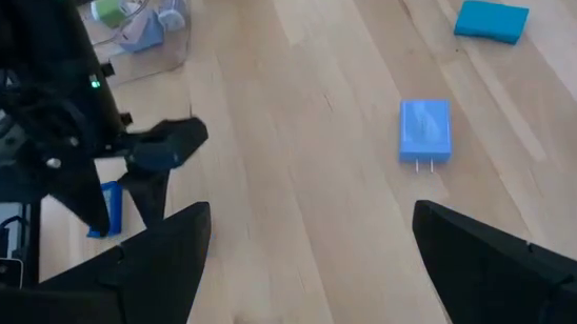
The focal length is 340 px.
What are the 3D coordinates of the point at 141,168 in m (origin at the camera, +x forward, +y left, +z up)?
(0.250, 0.108, -0.005)

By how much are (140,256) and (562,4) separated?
1.525 feet

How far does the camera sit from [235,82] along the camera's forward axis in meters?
0.428

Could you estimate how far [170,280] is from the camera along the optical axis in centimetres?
7.8

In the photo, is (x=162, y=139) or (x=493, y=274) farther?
(x=162, y=139)

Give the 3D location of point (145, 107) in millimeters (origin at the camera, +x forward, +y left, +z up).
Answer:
(451, 190, 72)

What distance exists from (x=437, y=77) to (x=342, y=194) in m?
0.162

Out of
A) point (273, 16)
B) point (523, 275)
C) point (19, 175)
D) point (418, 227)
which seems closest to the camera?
point (523, 275)

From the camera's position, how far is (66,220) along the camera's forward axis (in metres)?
0.424

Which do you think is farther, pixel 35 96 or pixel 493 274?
pixel 35 96

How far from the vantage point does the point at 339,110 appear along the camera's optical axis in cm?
38.0

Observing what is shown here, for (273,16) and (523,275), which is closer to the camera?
(523,275)

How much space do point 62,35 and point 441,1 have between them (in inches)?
15.10

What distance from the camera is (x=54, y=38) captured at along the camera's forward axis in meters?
0.211

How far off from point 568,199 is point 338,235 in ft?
0.661

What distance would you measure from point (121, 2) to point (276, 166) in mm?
283

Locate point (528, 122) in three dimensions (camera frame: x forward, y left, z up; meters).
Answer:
(0.326, -0.229, 0.038)

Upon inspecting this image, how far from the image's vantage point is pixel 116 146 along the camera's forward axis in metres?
0.247

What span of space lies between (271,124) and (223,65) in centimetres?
11.4

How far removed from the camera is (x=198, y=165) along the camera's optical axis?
0.402 meters

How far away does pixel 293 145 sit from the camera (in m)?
0.379

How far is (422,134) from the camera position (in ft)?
1.054

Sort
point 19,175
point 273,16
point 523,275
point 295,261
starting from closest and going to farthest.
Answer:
point 523,275
point 19,175
point 295,261
point 273,16
